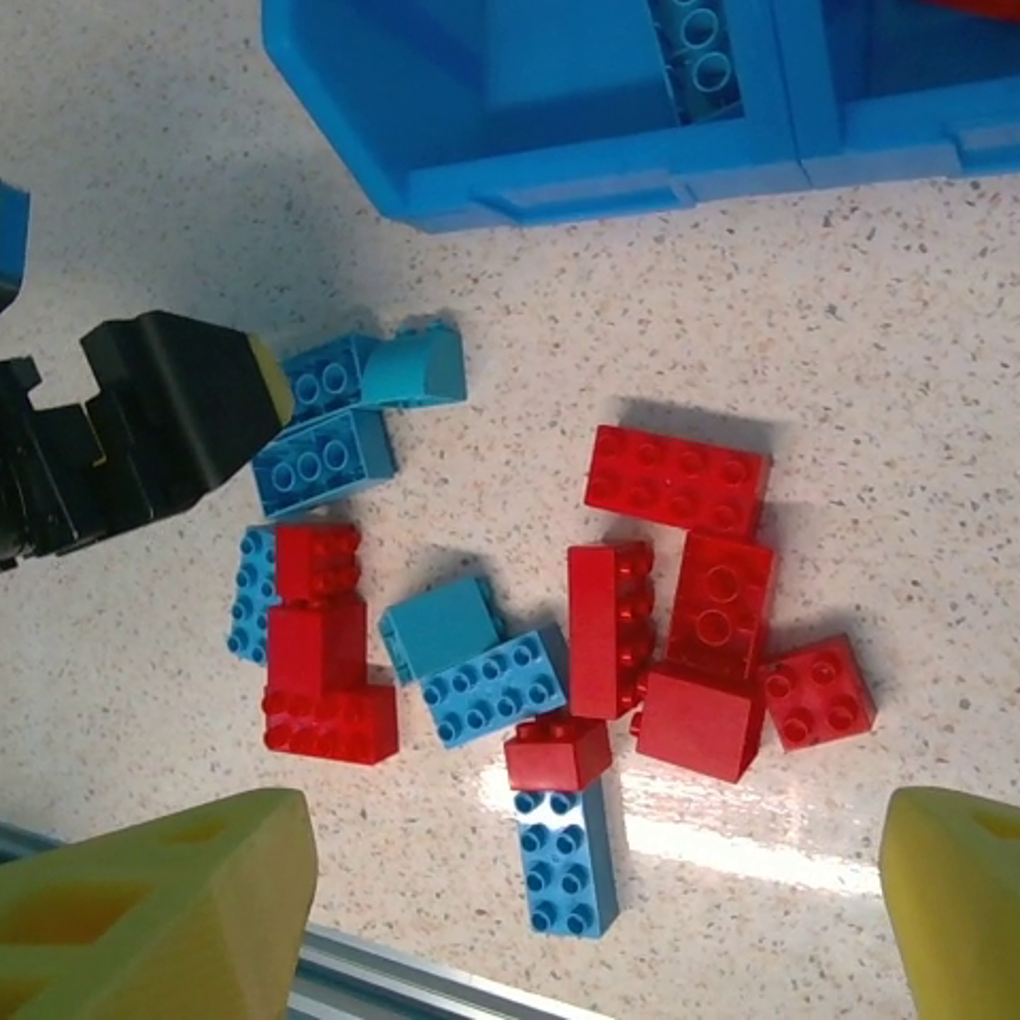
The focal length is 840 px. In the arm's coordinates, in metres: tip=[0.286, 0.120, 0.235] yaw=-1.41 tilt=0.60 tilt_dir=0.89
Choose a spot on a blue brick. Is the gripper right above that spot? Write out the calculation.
Blue brick: pixel (702, 54)
Spot straight below the gripper: (852, 598)
Offset right in the image ≈ -0.045 m
Offset up in the image ≈ 0.189 m
Image right, in the arm's axes = (cos(yaw), sin(yaw)) = (cos(-1.41), sin(-1.41)) = (0.160, -0.987)
Image up, in the arm's axes = (-sin(yaw), cos(yaw)) = (0.987, 0.160)
Move = offset right × image right + offset up × image up = -0.045 × (0.160, -0.987) + 0.189 × (0.987, 0.160) = (0.179, 0.075) m
Goal = tip + move = (0.286, 0.120) + (0.179, 0.075) = (0.465, 0.195) m
Length of the move = √(0.179² + 0.075²) = 0.194 m
Lined up (within 0.02 m)? 0.194 ≥ 0.02, so no
